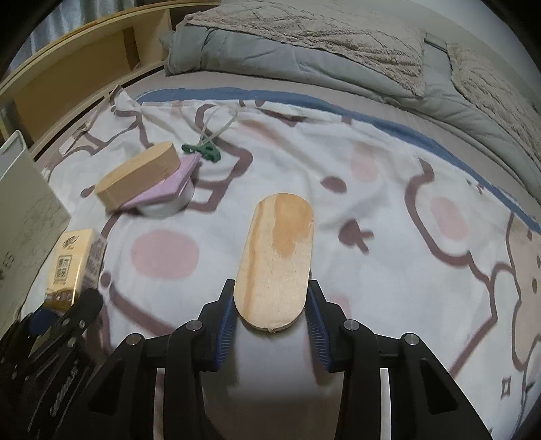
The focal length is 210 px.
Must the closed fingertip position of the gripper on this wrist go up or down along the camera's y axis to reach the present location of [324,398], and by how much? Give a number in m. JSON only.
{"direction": "down", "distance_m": 0.055}

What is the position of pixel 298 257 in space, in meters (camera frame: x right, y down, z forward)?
(0.015, 0.013, 0.116)

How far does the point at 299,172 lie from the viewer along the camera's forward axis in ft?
0.58

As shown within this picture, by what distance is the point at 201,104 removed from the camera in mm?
228

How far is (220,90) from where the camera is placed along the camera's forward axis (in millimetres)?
284

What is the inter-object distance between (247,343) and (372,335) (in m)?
0.07

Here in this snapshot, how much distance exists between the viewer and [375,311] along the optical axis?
11.5cm

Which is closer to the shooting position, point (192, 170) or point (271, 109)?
point (192, 170)

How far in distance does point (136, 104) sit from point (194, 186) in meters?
0.26

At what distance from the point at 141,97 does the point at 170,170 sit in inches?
13.54

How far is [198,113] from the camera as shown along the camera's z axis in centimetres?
22.4

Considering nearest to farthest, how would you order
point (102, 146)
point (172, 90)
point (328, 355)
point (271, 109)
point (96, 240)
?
point (328, 355), point (96, 240), point (271, 109), point (102, 146), point (172, 90)

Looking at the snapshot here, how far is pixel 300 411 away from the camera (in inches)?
3.25

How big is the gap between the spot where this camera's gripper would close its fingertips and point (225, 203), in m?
0.08

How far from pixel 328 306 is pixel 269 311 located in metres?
0.03

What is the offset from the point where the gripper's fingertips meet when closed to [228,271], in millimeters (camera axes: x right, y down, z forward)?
(-30, -11, 4)

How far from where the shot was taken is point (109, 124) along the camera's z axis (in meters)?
0.25

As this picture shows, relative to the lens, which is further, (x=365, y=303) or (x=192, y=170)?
(x=192, y=170)

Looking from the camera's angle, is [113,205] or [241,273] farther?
[113,205]

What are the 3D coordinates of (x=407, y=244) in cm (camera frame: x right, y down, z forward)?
(10.6, 0.9, 13.9)

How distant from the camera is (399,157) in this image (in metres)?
0.17

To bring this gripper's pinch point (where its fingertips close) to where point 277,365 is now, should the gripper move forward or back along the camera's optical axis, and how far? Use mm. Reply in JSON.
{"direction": "back", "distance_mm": 30}

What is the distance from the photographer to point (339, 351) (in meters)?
0.07

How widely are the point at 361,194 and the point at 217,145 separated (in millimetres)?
151

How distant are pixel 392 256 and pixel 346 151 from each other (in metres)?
0.10

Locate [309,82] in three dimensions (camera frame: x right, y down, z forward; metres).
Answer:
(0.087, -0.351, 0.388)

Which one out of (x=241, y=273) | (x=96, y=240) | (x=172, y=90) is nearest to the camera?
(x=241, y=273)
